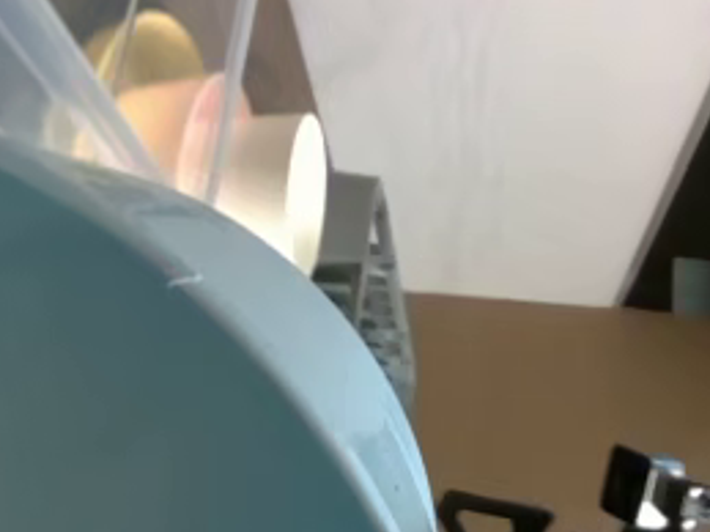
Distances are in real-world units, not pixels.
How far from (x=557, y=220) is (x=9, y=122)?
86.6 cm

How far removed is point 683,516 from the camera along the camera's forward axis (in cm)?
48.0

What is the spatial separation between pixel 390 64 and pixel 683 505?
0.453 m

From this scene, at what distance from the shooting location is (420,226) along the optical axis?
1054 mm

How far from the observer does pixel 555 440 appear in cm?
118.2

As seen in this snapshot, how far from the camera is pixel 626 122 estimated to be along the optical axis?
814 millimetres

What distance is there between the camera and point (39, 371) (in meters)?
0.131

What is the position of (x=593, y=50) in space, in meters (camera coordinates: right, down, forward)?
(0.196, -0.176, 0.725)

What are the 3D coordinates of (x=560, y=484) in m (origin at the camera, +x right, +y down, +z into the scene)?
(0.276, 0.293, 1.164)

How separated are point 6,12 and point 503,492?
1093 millimetres

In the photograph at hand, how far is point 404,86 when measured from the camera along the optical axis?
80.3 cm

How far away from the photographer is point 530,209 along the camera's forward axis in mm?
986

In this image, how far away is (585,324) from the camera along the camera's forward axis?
4.061 ft

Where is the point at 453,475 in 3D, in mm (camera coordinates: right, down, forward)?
(133, 281, 1175)

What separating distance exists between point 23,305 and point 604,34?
657mm

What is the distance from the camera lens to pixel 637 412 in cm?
118.8

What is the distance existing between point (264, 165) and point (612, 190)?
24.70 inches

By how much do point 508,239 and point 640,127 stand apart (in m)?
0.279
